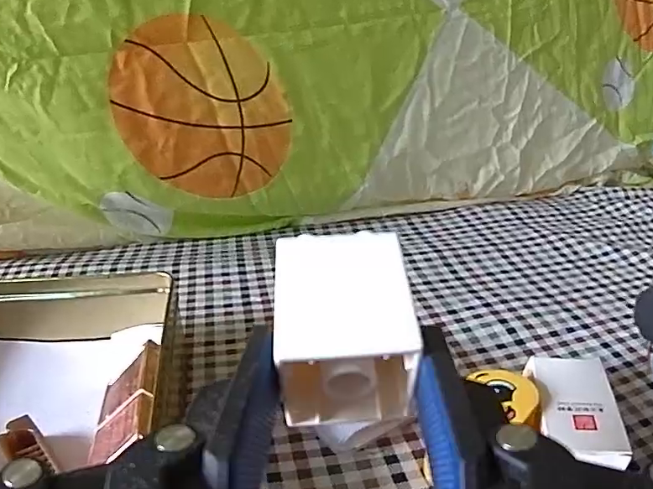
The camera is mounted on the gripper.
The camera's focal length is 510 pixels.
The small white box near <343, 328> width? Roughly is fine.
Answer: Around 3 cm
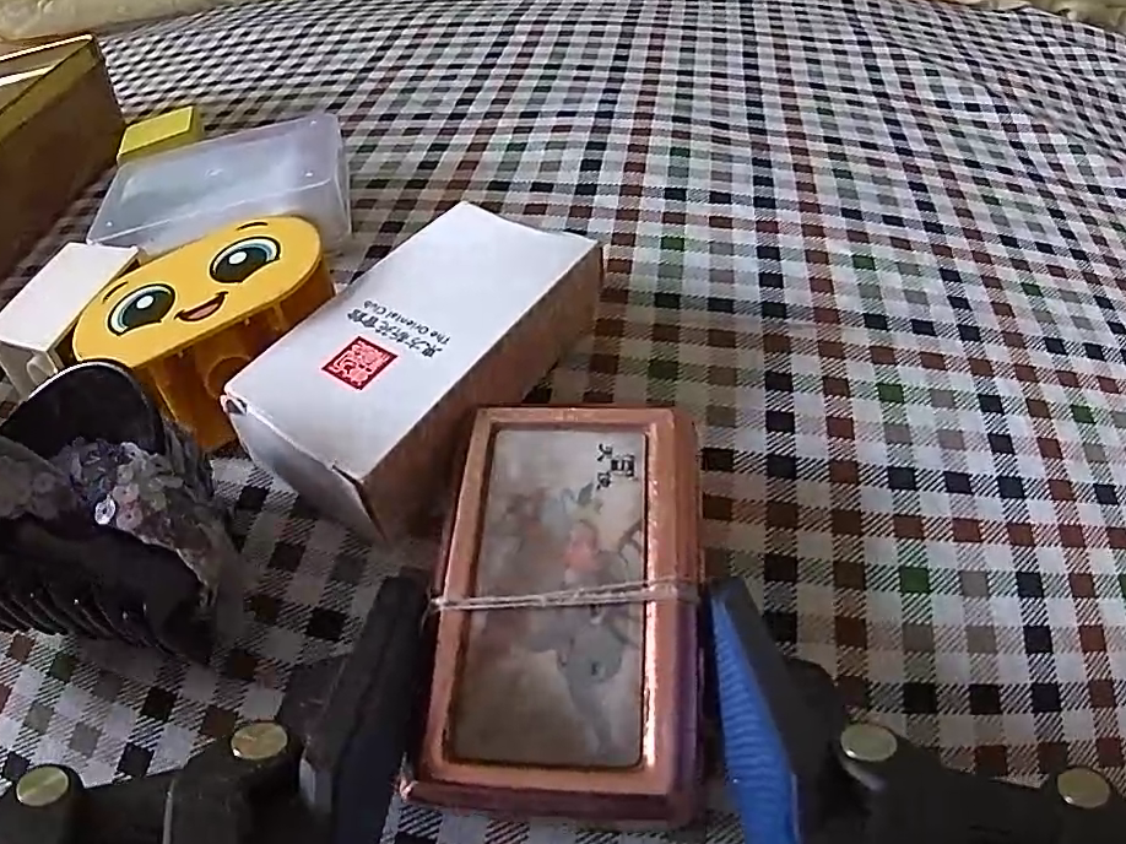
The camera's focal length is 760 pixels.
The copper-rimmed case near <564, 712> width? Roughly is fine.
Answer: Around 4 cm
